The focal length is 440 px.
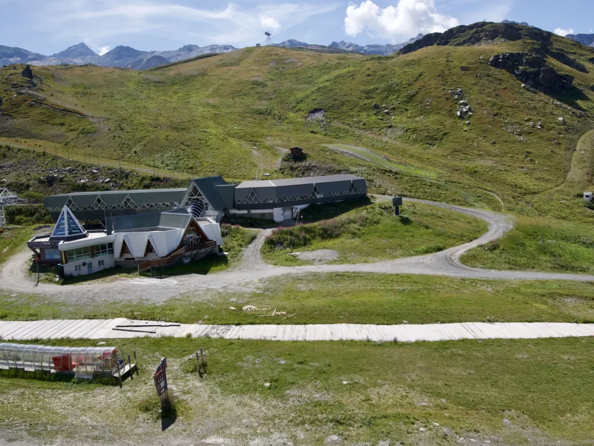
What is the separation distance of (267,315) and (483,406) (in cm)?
2253

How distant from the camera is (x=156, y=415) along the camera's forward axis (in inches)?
1059

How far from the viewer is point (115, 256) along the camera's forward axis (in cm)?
6555

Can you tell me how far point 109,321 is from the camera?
43039 millimetres

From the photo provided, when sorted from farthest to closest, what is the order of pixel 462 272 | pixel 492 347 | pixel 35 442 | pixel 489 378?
pixel 462 272, pixel 492 347, pixel 489 378, pixel 35 442

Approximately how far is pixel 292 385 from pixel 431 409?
9.26 meters

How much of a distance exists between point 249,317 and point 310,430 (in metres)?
19.3

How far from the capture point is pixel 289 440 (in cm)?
2363

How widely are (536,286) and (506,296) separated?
6829 millimetres

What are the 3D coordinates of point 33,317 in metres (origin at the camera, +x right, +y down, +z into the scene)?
(-24.60, 9.09, 45.57)

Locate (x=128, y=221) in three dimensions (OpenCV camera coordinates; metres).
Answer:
(-24.06, -0.07, 68.47)

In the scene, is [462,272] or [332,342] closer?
[332,342]

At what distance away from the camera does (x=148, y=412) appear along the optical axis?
27263 millimetres

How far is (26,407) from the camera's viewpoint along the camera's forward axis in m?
28.6

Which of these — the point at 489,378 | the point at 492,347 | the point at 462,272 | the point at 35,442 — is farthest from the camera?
the point at 462,272

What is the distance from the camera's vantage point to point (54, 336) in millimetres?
40412

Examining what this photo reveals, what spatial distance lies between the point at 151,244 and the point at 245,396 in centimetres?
3965

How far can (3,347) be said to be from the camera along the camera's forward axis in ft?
111

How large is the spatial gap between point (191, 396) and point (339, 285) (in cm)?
2812

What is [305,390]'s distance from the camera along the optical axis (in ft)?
95.1

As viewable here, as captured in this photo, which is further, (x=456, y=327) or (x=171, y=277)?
(x=171, y=277)

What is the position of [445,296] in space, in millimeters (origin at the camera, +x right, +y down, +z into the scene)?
(17459, 8646, 49231)
